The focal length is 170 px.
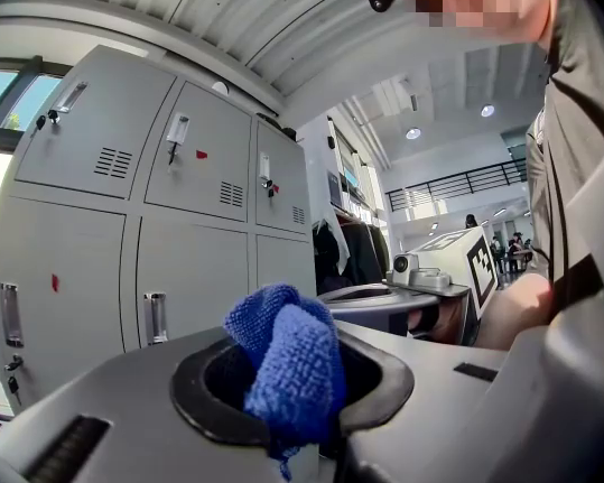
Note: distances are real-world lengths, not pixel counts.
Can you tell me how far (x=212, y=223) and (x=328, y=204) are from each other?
107.9 centimetres

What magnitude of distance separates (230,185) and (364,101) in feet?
15.887

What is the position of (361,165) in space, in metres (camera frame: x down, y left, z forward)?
(-2.472, -1.961, 5.128)

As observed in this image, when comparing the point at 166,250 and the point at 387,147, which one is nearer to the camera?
the point at 166,250

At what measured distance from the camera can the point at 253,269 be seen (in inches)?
17.96

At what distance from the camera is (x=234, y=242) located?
420 millimetres

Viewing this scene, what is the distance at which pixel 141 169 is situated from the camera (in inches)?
9.88

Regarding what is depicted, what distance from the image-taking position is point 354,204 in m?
3.736

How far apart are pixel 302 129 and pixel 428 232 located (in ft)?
19.255

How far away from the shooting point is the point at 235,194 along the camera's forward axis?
17.49 inches

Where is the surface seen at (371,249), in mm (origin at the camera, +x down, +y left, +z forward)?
(66, -580, 1368)

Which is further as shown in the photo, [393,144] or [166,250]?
[393,144]

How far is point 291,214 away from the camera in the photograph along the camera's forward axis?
24.88 inches

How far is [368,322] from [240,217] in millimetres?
415

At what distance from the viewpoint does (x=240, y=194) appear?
1.494 ft

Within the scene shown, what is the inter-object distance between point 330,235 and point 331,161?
4.696 ft

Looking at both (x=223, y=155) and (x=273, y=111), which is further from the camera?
(x=273, y=111)

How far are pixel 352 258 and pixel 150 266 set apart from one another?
130.6 centimetres

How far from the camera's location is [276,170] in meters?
0.597

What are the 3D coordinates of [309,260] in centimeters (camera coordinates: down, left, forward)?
(7.7, -3.2, 67.8)

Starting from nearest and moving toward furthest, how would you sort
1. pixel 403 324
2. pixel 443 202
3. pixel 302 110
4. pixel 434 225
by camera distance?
pixel 403 324 → pixel 302 110 → pixel 443 202 → pixel 434 225

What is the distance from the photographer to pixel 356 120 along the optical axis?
12.673 feet

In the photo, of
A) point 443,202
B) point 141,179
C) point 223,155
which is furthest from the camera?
point 443,202
